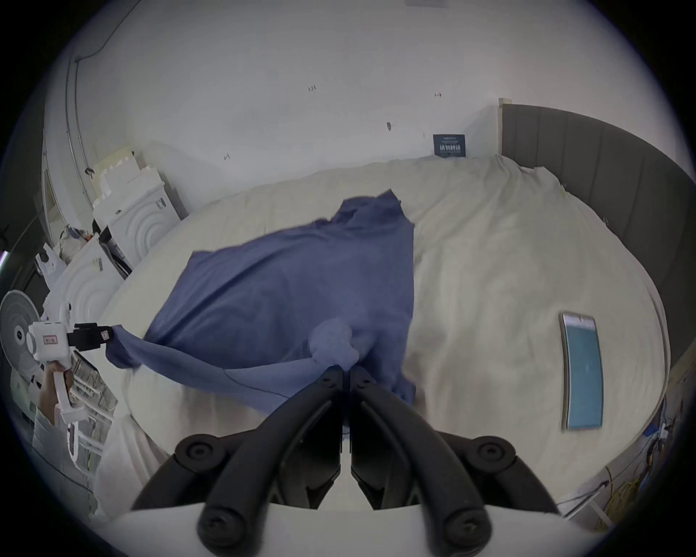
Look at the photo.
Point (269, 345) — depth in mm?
268 millimeters
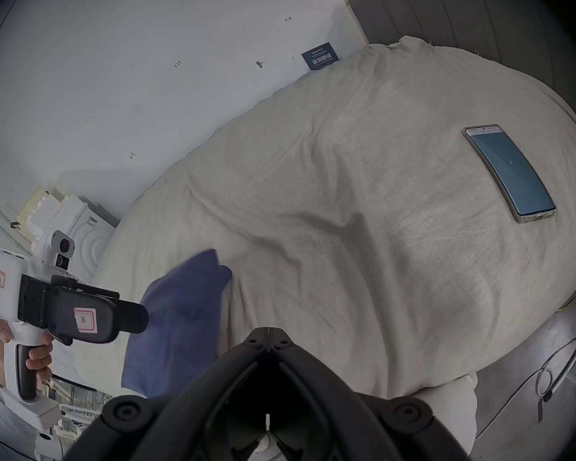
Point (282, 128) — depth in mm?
483 millimeters
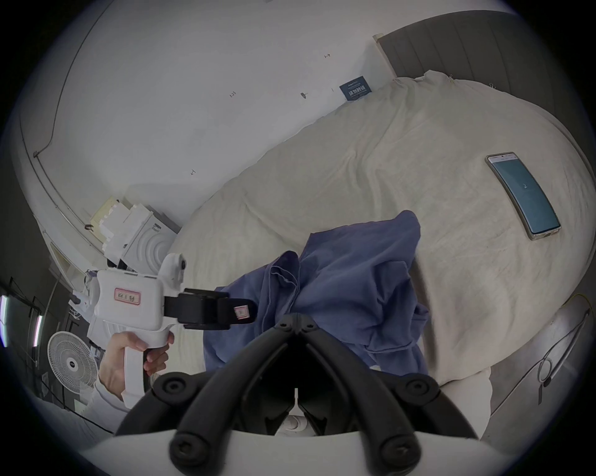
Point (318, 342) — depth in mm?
70 millimeters
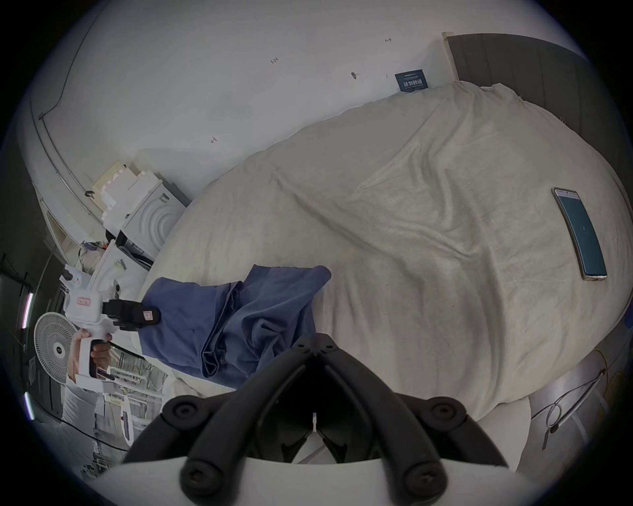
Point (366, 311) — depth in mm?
204 millimeters
